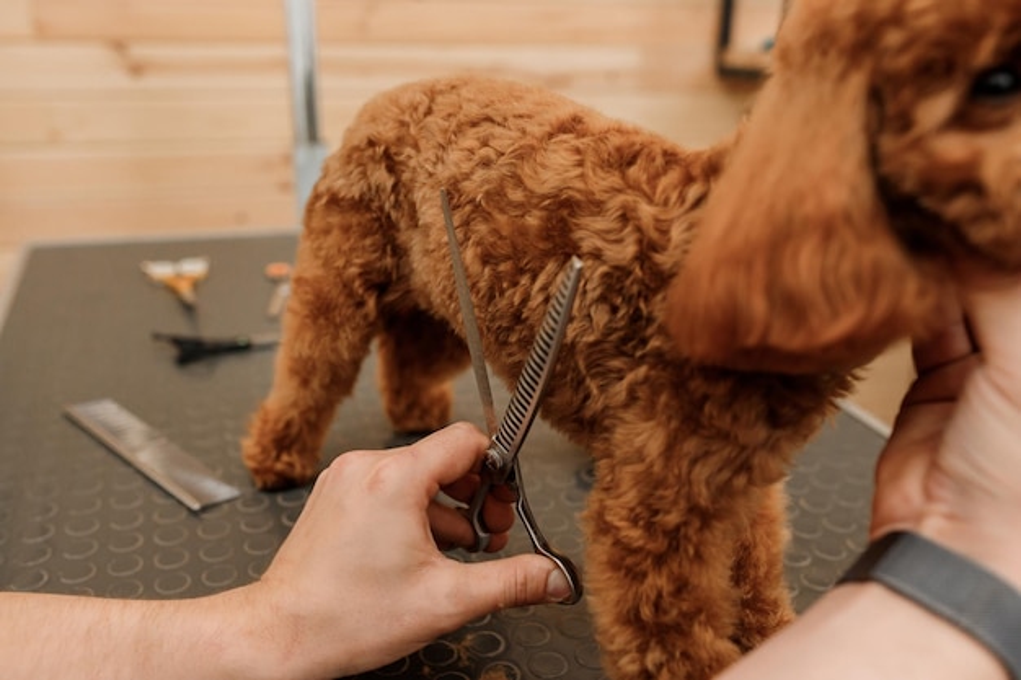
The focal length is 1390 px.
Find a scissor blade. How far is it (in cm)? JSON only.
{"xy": [470, 317], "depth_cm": 50.0}
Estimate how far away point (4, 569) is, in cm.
56.2
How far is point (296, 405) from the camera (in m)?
0.643
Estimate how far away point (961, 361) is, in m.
0.458
